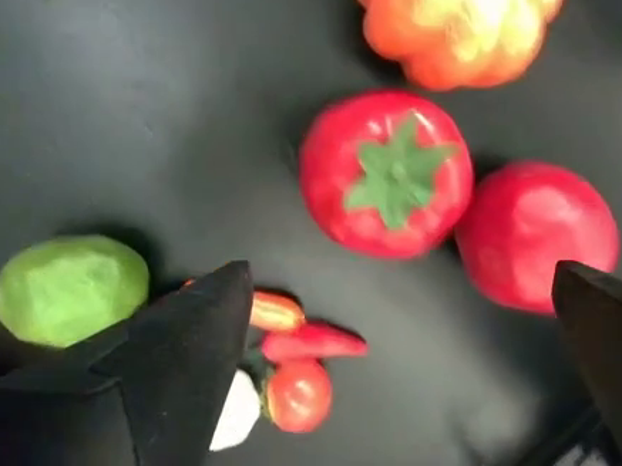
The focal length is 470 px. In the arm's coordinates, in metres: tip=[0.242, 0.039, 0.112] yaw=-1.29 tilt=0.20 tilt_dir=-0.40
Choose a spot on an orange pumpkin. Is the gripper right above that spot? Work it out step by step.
Orange pumpkin: pixel (463, 9)
Going straight down, the gripper lands at: (375, 222)
Offset right in the picture ≈ 0.030 m
Offset up in the picture ≈ 0.076 m
Picture right, in the arm's axes = (cos(yaw), sin(yaw)) = (cos(-1.29), sin(-1.29)) = (0.277, -0.961)
Picture up, in the arm's axes = (-sin(yaw), cos(yaw)) = (0.961, 0.277)
Move = offset right × picture right + offset up × picture up = 0.030 × (0.277, -0.961) + 0.076 × (0.961, 0.277) = (0.081, -0.008) m
New position = tip + move = (0.242, 0.039) + (0.081, -0.008) = (0.323, 0.031) m
Distance to move = √(0.081² + (-0.008)²) = 0.081 m
Lined up (within 0.02 m)? 0.081 ≥ 0.02, so no
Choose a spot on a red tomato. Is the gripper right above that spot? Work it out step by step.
Red tomato: pixel (387, 179)
Going straight down, the gripper lands at: (375, 222)
Offset right in the picture ≈ 0.005 m
Offset up in the picture ≈ 0.016 m
Picture right, in the arm's axes = (cos(yaw), sin(yaw)) = (cos(-1.29), sin(-1.29)) = (0.277, -0.961)
Picture up, in the arm's axes = (-sin(yaw), cos(yaw)) = (0.961, 0.277)
Move = offset right × picture right + offset up × picture up = 0.005 × (0.277, -0.961) + 0.016 × (0.961, 0.277) = (0.017, 0.000) m
New position = tip + move = (0.242, 0.039) + (0.017, 0.000) = (0.259, 0.039) m
Distance to move = √(0.017² + 0.000²) = 0.017 m
Lined up (within 0.02 m)? 0.017 < 0.02, so yes
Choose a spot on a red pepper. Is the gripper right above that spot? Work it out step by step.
Red pepper: pixel (313, 343)
Going straight down, the gripper lands at: (375, 222)
Offset right in the picture ≈ -0.024 m
Offset up in the picture ≈ -0.072 m
Picture right, in the arm's axes = (cos(yaw), sin(yaw)) = (cos(-1.29), sin(-1.29)) = (0.277, -0.961)
Picture up, in the arm's axes = (-sin(yaw), cos(yaw)) = (0.961, 0.277)
Move = offset right × picture right + offset up × picture up = -0.024 × (0.277, -0.961) + (-0.072) × (0.961, 0.277) = (-0.076, 0.003) m
New position = tip + move = (0.242, 0.039) + (-0.076, 0.003) = (0.166, 0.042) m
Distance to move = √((-0.076)² + 0.003²) = 0.076 m
Lined up (within 0.02 m)? 0.076 ≥ 0.02, so no
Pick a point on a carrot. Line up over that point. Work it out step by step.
Carrot: pixel (276, 316)
Going straight down, the gripper lands at: (375, 222)
Offset right in the picture ≈ -0.041 m
Offset up in the picture ≈ -0.056 m
Picture right, in the arm's axes = (cos(yaw), sin(yaw)) = (cos(-1.29), sin(-1.29)) = (0.277, -0.961)
Picture up, in the arm's axes = (-sin(yaw), cos(yaw)) = (0.961, 0.277)
Move = offset right × picture right + offset up × picture up = -0.041 × (0.277, -0.961) + (-0.056) × (0.961, 0.277) = (-0.065, 0.024) m
New position = tip + move = (0.242, 0.039) + (-0.065, 0.024) = (0.177, 0.063) m
Distance to move = √((-0.065)² + 0.024²) = 0.069 m
Lined up before moving (within 0.02 m)? 0.069 ≥ 0.02, so no
